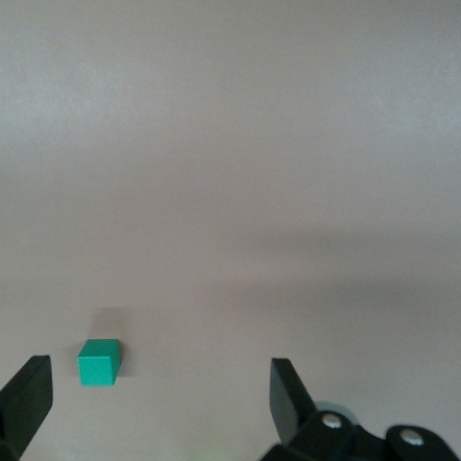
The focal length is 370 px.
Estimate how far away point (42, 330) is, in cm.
57.6
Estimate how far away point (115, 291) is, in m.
0.558
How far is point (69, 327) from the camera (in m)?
0.573
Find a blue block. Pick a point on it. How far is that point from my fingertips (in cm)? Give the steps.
Where the fingertips would meet: pixel (165, 367), depth ~ 16.4 cm
Blue block: pixel (101, 355), depth ~ 52.9 cm
Forward = object depth - fingertip depth = 52.9 - 16.4 = 36.5 cm
Right of the fingertips ~ -11.5 cm
Down from the fingertips ~ 11.7 cm
Straight-line distance = sqrt(forward**2 + right**2 + down**2) = sqrt(36.5**2 + (-11.5)**2 + 11.7**2) = 40.0 cm
